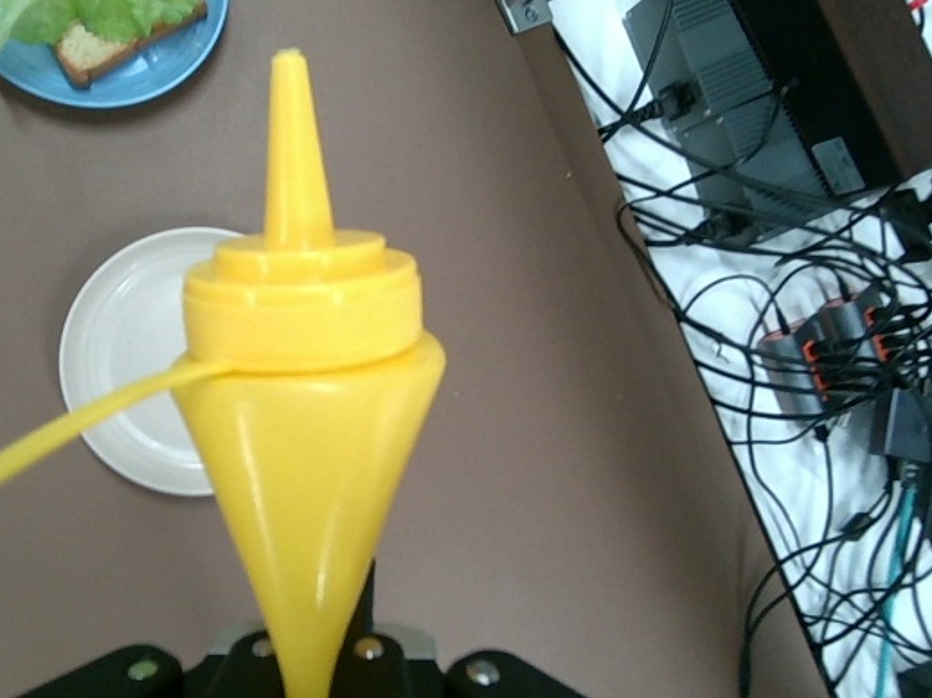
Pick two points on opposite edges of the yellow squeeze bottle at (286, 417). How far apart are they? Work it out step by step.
Actual span ≈ 3.9 cm
Edge pixels: (197, 445), (443, 368)
Span in the image = √((443 − 197)² + (445 − 368)²) = 258 px
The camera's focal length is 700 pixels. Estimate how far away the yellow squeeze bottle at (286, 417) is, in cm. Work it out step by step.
Distance = focal length × actual span ÷ span in the image = 700 × 3.9 ÷ 258 = 10.6 cm
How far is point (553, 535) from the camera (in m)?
0.611
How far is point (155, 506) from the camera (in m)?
0.531
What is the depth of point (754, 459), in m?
0.660
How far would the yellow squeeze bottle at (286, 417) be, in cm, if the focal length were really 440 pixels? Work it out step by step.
Distance = focal length × actual span ÷ span in the image = 440 × 3.9 ÷ 258 = 6.7 cm
